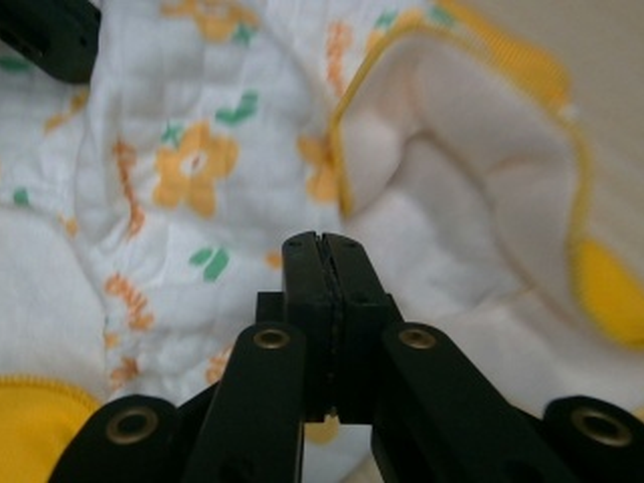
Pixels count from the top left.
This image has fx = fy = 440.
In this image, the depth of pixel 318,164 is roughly 12.0 cm.
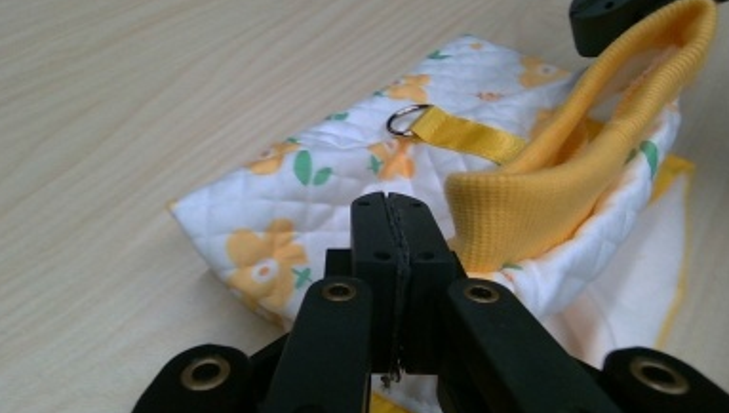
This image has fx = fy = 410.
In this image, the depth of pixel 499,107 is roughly 19.0 cm.
